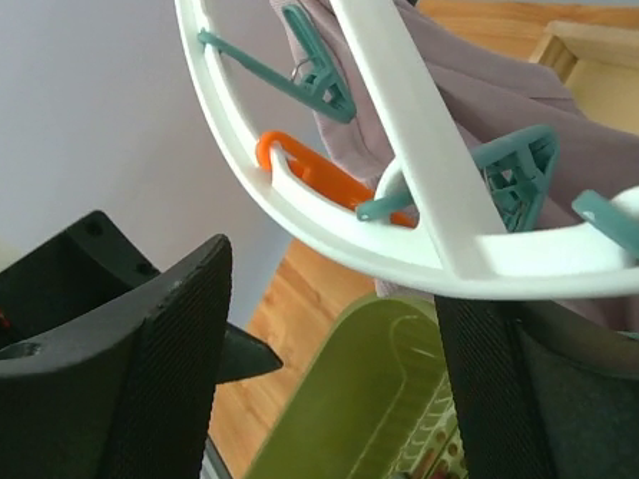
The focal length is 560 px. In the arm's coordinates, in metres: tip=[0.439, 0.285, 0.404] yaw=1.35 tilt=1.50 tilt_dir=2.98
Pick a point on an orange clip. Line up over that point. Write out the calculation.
Orange clip: pixel (311, 169)
Spot straight below the gripper: (332, 251)
Offset right in the picture ≈ -0.007 m
Offset up in the picture ≈ 0.029 m
Picture right, in the arm's axes = (cos(yaw), sin(yaw)) = (cos(1.35), sin(1.35)) = (0.219, 0.976)
Picture up, in the arm's axes = (-sin(yaw), cos(yaw)) = (-0.976, 0.219)
Move = offset right × picture right + offset up × picture up = -0.007 × (0.219, 0.976) + 0.029 × (-0.976, 0.219) = (-0.030, 0.000) m
New position = tip + move = (0.439, 0.285) + (-0.030, 0.000) = (0.409, 0.285) m
Length of the move = √((-0.030)² + 0.000²) = 0.030 m
Already lined up (within 0.02 m)? 0.030 ≥ 0.02, so no
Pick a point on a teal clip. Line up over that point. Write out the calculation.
Teal clip: pixel (516, 164)
Spot straight below the gripper: (332, 251)
Offset right in the picture ≈ 0.040 m
Offset up in the picture ≈ 0.027 m
Picture right, in the arm's axes = (cos(yaw), sin(yaw)) = (cos(1.35), sin(1.35)) = (0.219, 0.976)
Picture up, in the arm's axes = (-sin(yaw), cos(yaw)) = (-0.976, 0.219)
Move = offset right × picture right + offset up × picture up = 0.040 × (0.219, 0.976) + 0.027 × (-0.976, 0.219) = (-0.018, 0.045) m
New position = tip + move = (0.439, 0.285) + (-0.018, 0.045) = (0.421, 0.330) m
Length of the move = √((-0.018)² + 0.045²) = 0.048 m
Already lined up (within 0.02 m)? 0.048 ≥ 0.02, so no
